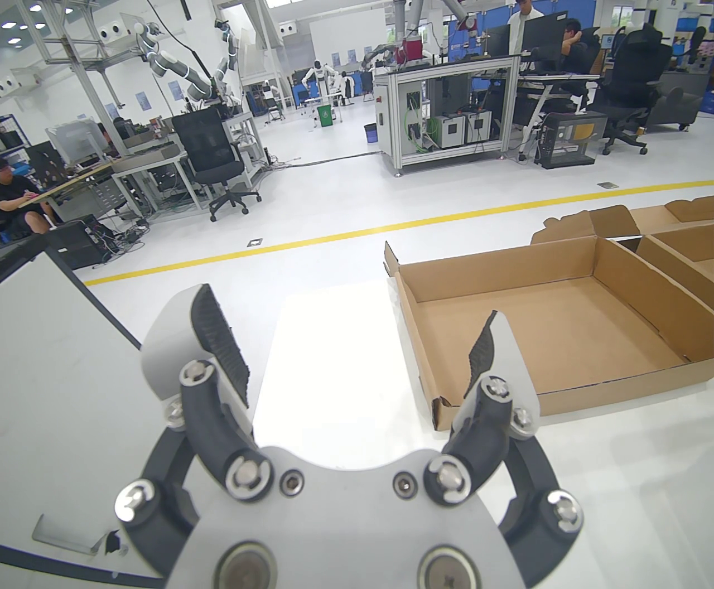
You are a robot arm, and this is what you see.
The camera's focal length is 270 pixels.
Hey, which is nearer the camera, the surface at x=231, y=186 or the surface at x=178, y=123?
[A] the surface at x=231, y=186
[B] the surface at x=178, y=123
B
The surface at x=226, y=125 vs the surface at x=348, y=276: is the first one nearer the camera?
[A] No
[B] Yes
A
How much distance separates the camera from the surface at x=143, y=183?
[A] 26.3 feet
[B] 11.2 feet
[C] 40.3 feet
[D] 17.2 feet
B
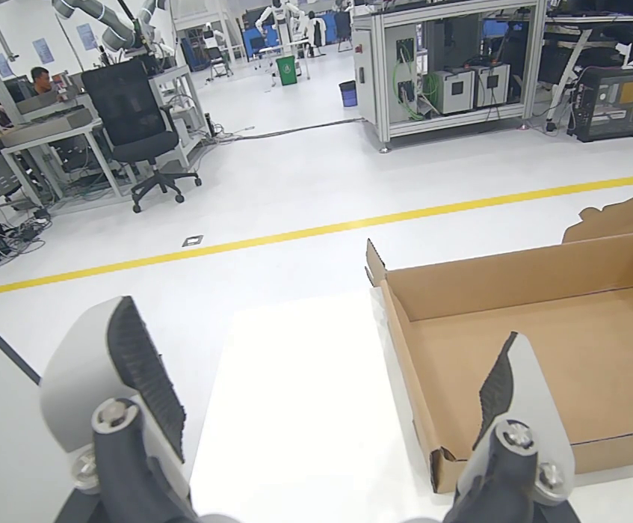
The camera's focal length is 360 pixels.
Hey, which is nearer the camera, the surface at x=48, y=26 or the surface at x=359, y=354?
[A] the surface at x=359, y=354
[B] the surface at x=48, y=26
A
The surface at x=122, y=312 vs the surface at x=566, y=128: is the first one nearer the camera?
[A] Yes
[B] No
A
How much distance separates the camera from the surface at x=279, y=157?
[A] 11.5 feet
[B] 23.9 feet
A
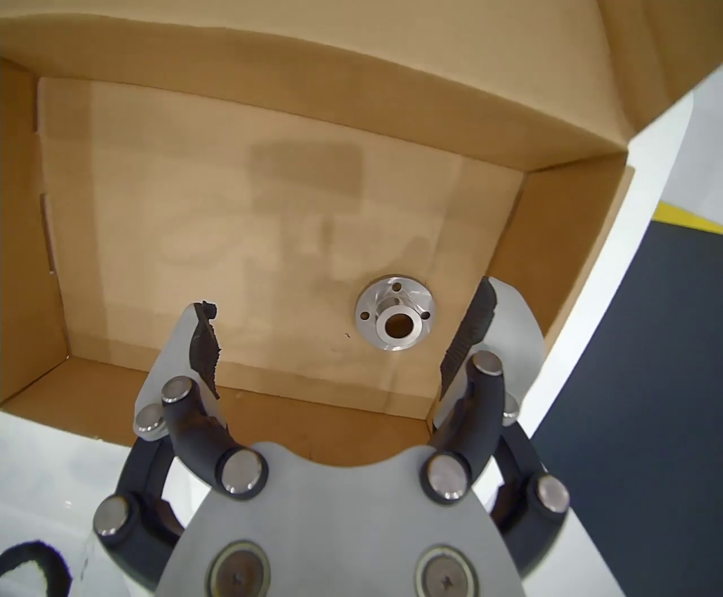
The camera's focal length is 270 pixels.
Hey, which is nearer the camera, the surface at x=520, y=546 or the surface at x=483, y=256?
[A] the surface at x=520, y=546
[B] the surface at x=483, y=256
A
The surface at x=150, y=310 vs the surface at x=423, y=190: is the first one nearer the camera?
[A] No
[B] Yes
A
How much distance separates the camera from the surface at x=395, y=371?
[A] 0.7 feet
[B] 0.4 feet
A
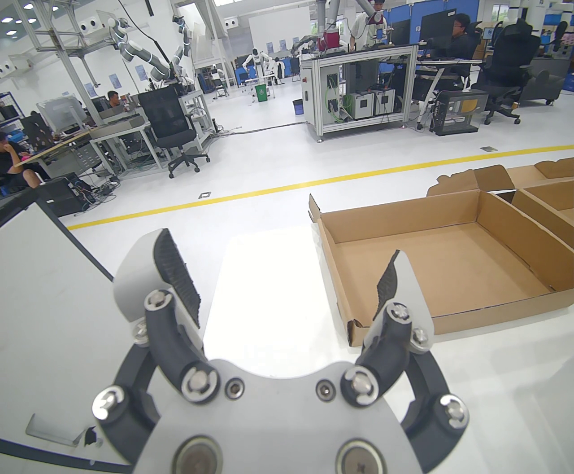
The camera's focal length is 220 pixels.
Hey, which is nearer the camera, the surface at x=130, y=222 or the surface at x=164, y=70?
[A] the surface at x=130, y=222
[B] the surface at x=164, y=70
A
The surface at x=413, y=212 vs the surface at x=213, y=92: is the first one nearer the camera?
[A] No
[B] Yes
B
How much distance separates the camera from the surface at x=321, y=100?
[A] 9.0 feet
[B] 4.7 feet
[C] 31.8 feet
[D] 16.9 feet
A
